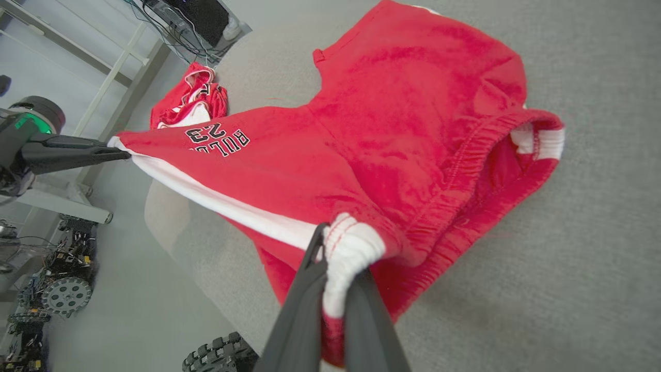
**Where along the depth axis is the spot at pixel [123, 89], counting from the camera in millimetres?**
Roughly 1970 mm

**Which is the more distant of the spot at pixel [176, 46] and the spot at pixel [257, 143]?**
The spot at pixel [176, 46]

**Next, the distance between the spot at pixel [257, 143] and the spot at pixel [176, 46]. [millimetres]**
Roughly 1817 mm

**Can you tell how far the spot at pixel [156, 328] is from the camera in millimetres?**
Roughly 1093 mm

